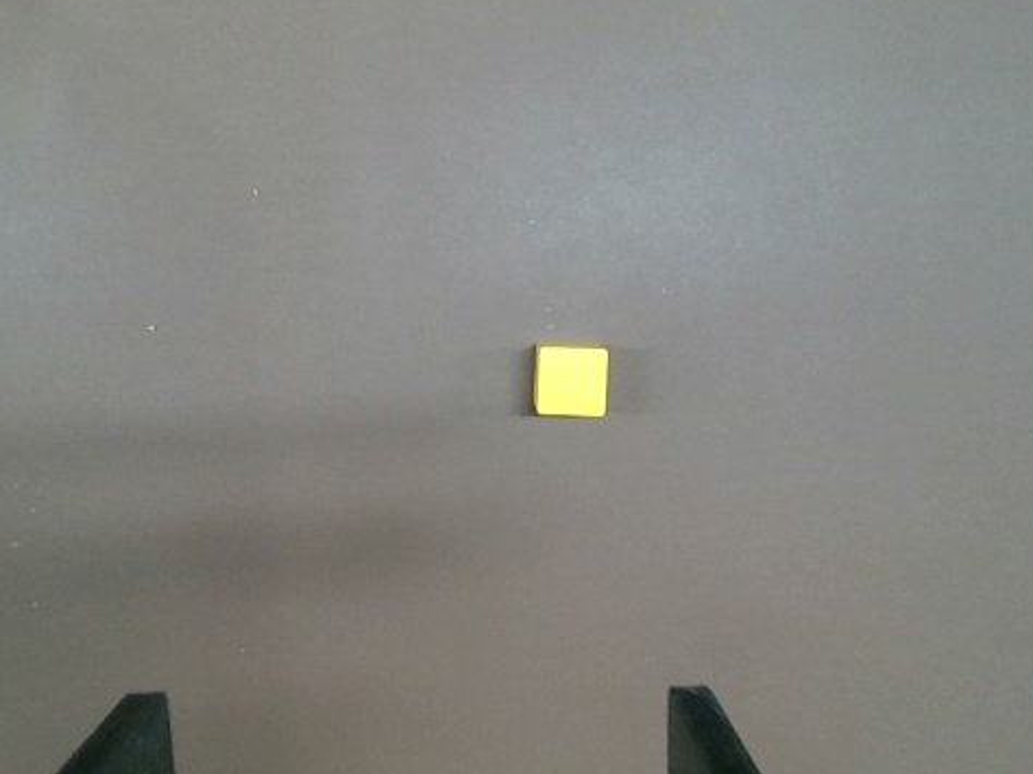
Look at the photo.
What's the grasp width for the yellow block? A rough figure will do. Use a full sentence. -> For the yellow block, the width is 2 inches.
